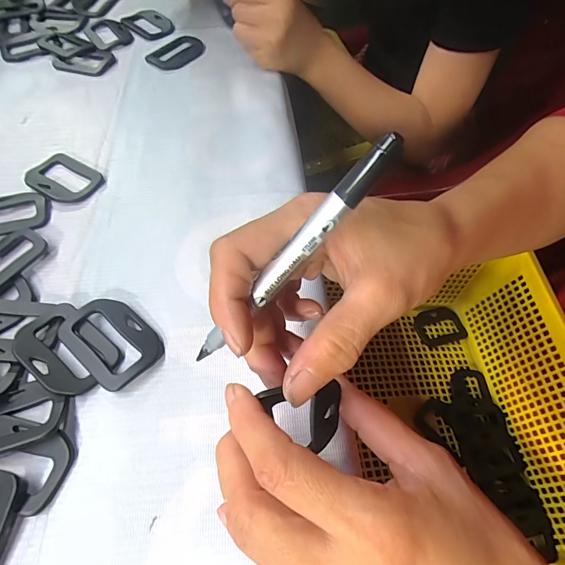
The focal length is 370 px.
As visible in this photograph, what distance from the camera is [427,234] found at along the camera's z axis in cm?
15.7

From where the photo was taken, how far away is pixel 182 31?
0.45 meters

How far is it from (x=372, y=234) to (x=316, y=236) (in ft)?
0.09

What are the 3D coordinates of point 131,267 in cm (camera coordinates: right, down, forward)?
(-10.7, -1.0, 27.3)

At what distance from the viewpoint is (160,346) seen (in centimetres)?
23.3

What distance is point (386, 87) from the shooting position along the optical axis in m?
0.46

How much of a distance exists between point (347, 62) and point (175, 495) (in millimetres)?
440

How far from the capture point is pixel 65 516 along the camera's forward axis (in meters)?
0.19

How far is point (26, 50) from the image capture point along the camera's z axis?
0.43 m

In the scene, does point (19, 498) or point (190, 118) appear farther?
point (190, 118)

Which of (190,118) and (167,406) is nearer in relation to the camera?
(167,406)

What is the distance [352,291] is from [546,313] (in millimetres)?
281

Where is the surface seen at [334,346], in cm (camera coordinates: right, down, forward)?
(2.0, 2.5, 14.0)

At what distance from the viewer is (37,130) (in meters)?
0.37

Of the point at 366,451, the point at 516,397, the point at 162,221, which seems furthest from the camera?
the point at 516,397

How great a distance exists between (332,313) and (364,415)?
52 millimetres

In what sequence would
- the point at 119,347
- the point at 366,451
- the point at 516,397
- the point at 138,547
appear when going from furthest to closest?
the point at 516,397 > the point at 119,347 > the point at 138,547 > the point at 366,451

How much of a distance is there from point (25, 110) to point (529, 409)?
0.56 metres

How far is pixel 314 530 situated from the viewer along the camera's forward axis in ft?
0.39

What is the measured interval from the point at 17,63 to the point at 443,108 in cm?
48.9

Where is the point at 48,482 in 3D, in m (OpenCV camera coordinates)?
(-0.121, 0.104, 0.193)

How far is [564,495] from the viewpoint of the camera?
0.30m
